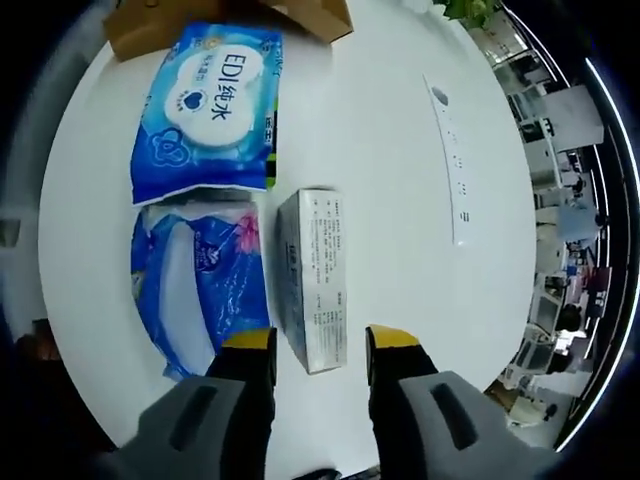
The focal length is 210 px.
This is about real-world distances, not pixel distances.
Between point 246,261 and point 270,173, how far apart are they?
0.074 metres

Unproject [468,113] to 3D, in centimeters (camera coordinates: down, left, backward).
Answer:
(-24.5, -29.3, -28.8)

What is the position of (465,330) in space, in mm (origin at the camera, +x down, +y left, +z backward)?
(156, -240, -264)

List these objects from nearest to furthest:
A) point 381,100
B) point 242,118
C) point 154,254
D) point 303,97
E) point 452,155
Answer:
point 154,254, point 242,118, point 303,97, point 381,100, point 452,155

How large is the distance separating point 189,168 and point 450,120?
36.4 centimetres

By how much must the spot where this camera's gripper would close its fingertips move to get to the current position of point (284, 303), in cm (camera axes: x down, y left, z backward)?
(-0.1, 4.1, -3.7)

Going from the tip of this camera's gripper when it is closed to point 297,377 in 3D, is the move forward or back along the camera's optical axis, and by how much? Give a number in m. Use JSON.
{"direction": "forward", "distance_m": 0.047}

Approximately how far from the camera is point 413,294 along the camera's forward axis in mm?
220

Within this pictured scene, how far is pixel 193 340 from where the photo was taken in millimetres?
95

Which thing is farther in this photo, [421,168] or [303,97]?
[421,168]

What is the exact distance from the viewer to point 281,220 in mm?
160

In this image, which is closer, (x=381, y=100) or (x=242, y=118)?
(x=242, y=118)

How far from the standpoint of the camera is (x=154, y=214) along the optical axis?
103mm

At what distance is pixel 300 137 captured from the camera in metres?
0.180

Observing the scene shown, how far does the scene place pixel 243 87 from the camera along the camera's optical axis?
0.408 feet

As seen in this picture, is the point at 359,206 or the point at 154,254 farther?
the point at 359,206

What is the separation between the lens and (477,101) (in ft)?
1.038

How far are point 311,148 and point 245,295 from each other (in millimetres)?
138

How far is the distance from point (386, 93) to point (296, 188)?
0.181m

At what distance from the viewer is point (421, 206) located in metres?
0.225

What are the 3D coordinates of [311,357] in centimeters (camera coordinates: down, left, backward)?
(7.5, 0.6, -11.5)

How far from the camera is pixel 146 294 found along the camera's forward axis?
8.6 cm

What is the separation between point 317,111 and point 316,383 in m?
0.279

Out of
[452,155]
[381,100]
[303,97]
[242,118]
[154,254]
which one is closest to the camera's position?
[154,254]

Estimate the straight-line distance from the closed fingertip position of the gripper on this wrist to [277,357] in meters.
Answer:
0.087

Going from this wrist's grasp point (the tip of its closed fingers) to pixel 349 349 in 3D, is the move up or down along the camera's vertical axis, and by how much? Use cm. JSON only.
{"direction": "down", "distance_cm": 6.1}

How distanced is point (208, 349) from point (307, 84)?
0.818 feet
